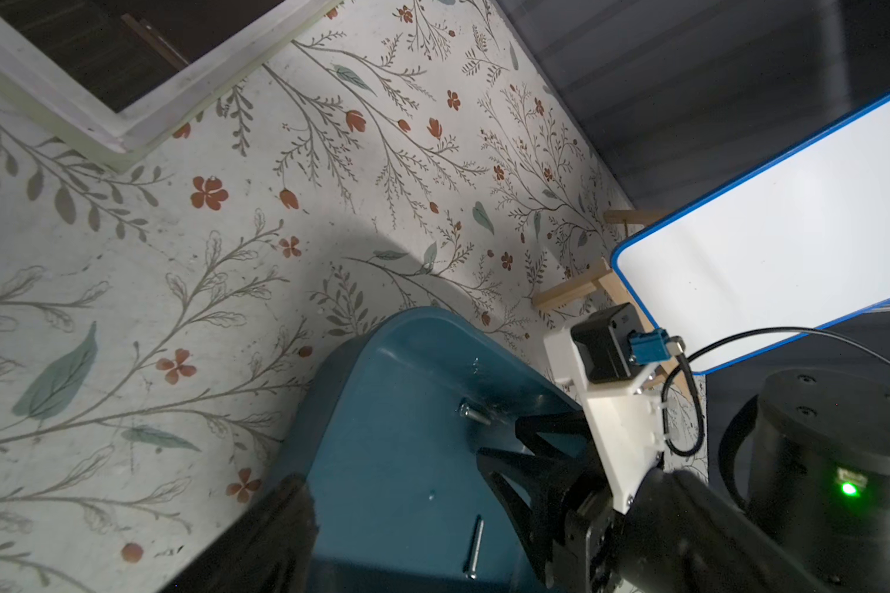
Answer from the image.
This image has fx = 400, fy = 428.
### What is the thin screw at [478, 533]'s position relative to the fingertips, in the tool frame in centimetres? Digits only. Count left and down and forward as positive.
(0.3, 19.8, 11.0)

